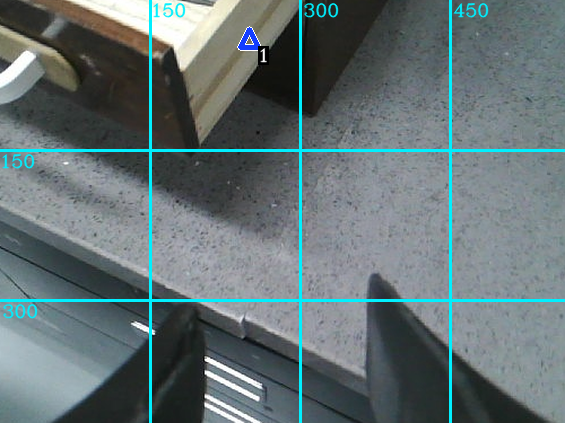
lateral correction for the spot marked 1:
left
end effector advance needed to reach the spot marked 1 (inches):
8
